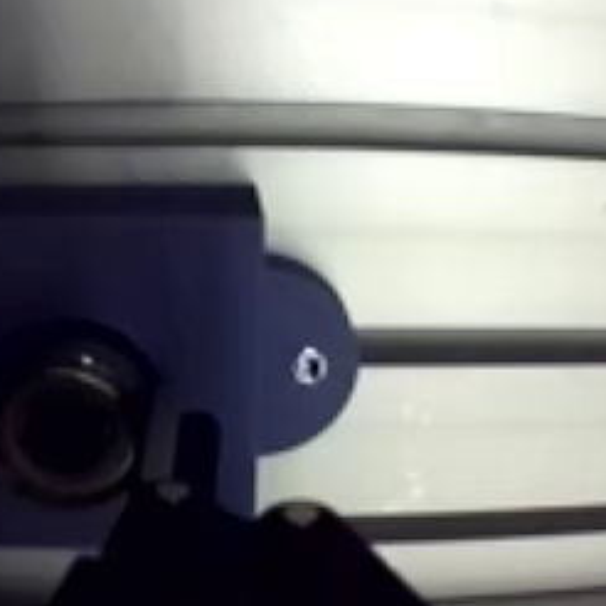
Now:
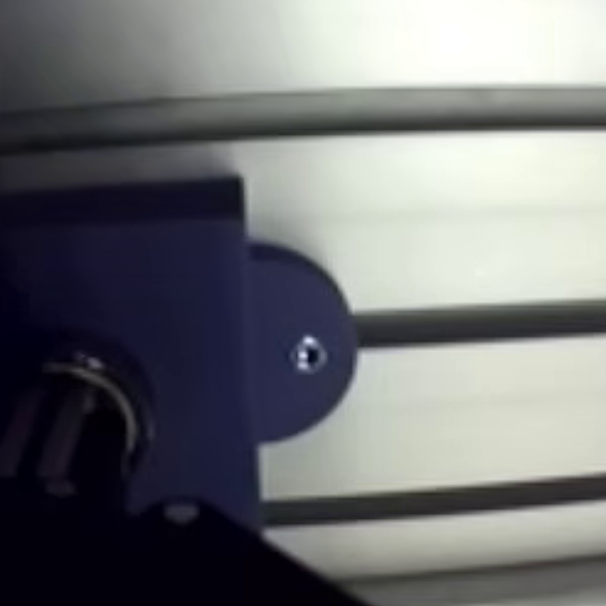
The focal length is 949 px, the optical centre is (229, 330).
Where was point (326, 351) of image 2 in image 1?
[328, 365]
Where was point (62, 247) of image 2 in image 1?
[63, 236]
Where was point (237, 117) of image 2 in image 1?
[239, 124]
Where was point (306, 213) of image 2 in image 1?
[305, 224]
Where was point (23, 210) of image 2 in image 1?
[24, 200]
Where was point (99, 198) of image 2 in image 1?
[101, 194]
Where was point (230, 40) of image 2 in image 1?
[241, 47]
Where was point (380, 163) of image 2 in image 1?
[378, 179]
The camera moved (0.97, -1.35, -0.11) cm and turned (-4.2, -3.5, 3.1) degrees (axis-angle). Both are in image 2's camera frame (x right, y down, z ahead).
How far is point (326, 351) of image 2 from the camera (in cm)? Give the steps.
Match in image 1: (328, 365)
Lens distortion: small
Corrected for the turn = (328, 365) rotated by (4.2, 3.5, -3.1) degrees = (387, 288)
Shift in y = 288 - 351 = -63 px
Pixels from centre = 288 - 330 = -42 px
Depth = (focal length * move down - pixels from centre * move ahead) / shift = (949 * (-1.35) - (-42) * (-0.11)) / (-63) = (-1281.15 - 4.62) / (-63) = -1285.77 / (-63) = 20.4 cm
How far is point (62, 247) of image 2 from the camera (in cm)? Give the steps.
Match in image 1: (63, 236)
Lens distortion: small
Corrected for the turn = (63, 236) rotated by (4.2, 3.5, -3.1) degrees = (114, 174)
Shift in y = 174 - 247 = -73 px
Pixels from centre = 174 - 330 = -156 px
Depth = (focal length * move down - pixels from centre * move ahead) / shift = (949 * (-1.35) - (-156) * (-0.11)) / (-73) = (-1281.15 - 17.16) / (-73) = -1298.31 / (-73) = 17.8 cm
